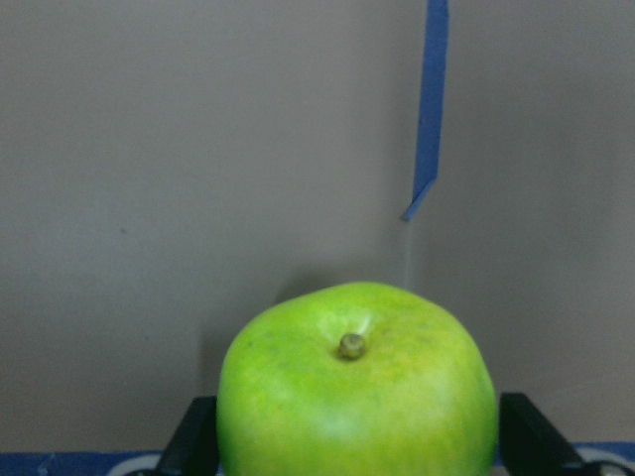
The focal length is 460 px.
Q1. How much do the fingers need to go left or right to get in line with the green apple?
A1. Left 0.1 inches

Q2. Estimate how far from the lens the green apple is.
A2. Approximately 4.9 inches

